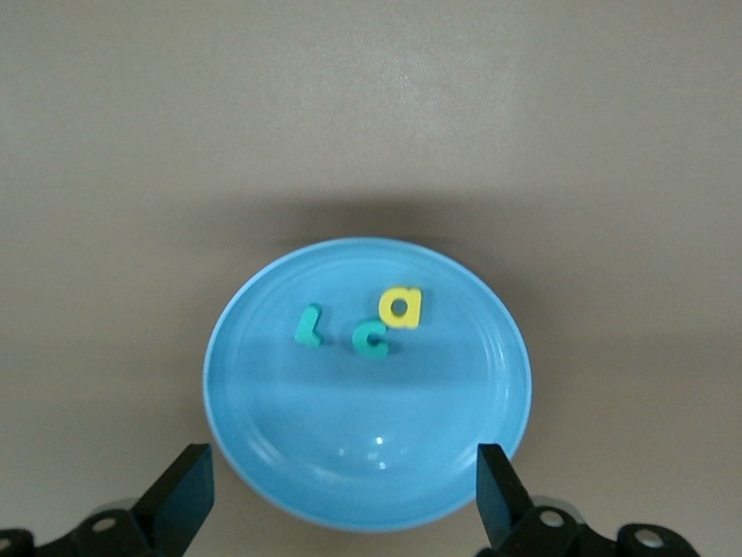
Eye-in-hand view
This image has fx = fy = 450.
Does the blue plate stretch wider than 10 centimetres?
yes
What's the camera's distance to the blue plate, in centimeters? Round it. Spell it out.
thirty centimetres
